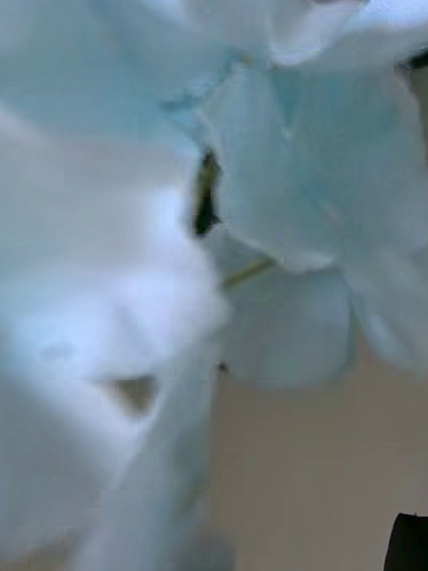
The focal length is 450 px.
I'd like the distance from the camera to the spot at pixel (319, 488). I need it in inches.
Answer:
Looks like 6.6 inches.
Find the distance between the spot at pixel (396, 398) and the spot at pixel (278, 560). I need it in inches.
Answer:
My estimate is 3.0 inches.
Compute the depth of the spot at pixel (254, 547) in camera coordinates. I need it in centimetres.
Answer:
The camera is 16.1 centimetres from the spot at pixel (254, 547).
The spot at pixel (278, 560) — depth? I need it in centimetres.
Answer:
Maybe 16.3 centimetres.
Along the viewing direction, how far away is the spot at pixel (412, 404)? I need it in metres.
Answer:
It's about 0.179 metres away.
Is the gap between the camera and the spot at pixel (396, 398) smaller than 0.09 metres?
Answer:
No
